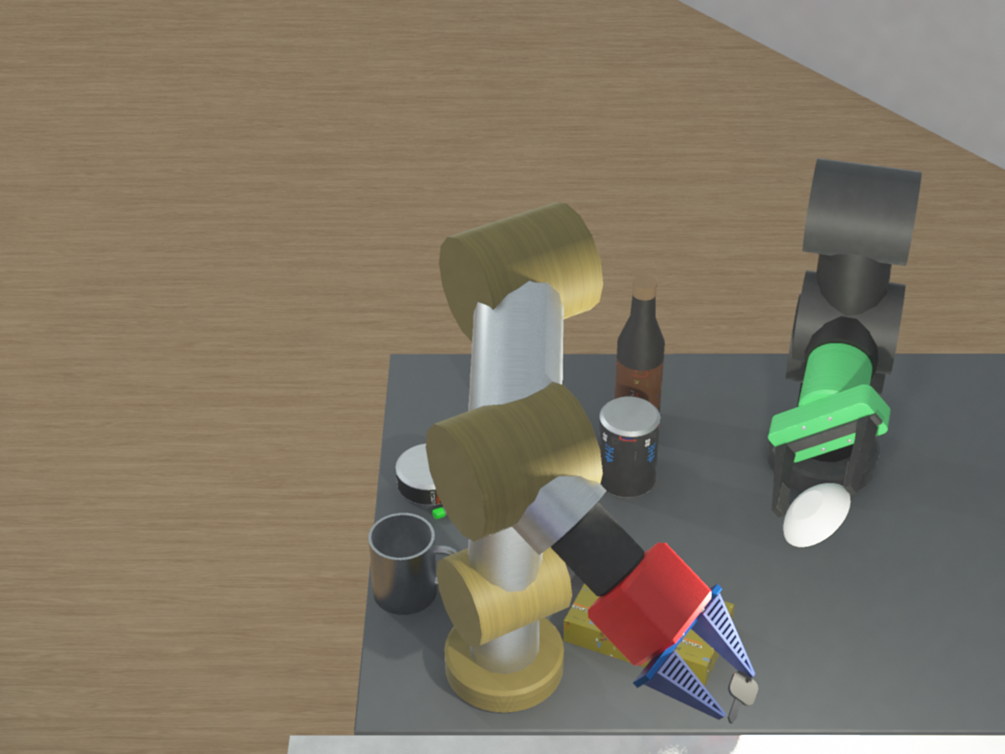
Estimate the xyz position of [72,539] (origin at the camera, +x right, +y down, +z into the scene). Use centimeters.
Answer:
(-86.7, 32.9, 322.6)

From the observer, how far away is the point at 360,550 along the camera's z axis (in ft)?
10.496

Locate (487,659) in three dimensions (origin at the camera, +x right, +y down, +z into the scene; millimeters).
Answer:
(-16, 305, 1728)

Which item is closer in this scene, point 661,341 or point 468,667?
point 468,667

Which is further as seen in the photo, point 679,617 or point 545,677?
point 545,677

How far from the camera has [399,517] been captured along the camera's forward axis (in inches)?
72.87

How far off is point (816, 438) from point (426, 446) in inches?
23.36

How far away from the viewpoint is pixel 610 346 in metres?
3.706

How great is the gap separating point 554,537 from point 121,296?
2789 mm

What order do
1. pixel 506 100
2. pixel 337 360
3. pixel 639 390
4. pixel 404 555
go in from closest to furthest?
pixel 404 555 < pixel 639 390 < pixel 337 360 < pixel 506 100

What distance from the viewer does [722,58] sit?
4787 mm

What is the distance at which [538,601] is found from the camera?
5.478 feet

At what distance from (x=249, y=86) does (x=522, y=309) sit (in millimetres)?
3500

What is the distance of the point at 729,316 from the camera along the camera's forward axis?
12.445ft

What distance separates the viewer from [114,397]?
3.573 meters

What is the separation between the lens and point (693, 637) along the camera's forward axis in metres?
1.773

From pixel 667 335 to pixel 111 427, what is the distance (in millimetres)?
1281
